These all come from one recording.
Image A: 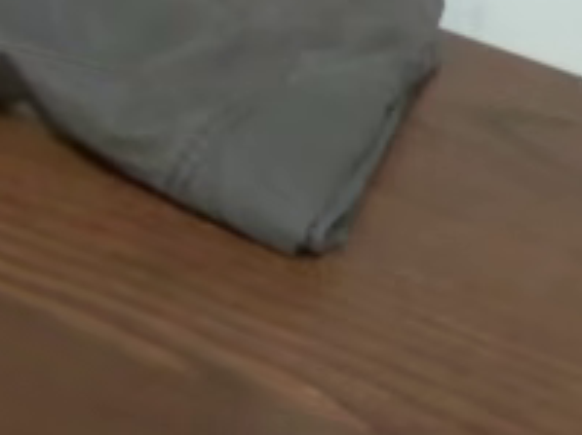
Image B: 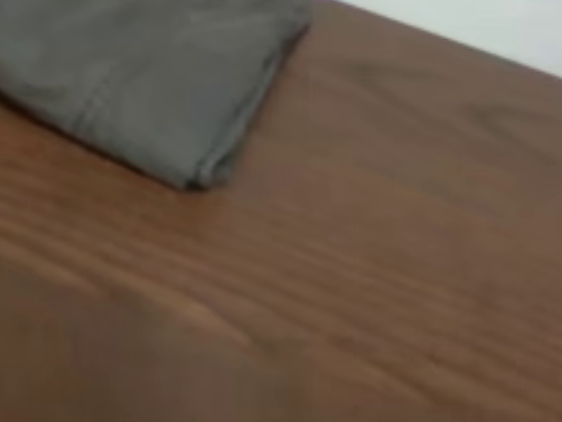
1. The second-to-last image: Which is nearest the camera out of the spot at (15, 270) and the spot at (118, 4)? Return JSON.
{"value": "spot at (15, 270)"}
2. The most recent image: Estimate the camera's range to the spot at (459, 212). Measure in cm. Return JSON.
{"value_cm": 43.0}
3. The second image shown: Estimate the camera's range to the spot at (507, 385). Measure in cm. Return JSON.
{"value_cm": 34.2}
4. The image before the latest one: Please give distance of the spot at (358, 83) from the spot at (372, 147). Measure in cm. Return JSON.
{"value_cm": 3.2}
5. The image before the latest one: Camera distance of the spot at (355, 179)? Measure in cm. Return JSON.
{"value_cm": 39.8}
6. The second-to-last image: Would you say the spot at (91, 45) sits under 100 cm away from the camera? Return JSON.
{"value": true}
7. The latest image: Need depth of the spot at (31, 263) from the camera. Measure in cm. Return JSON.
{"value_cm": 33.4}
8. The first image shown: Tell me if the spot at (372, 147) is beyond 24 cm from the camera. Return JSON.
{"value": true}
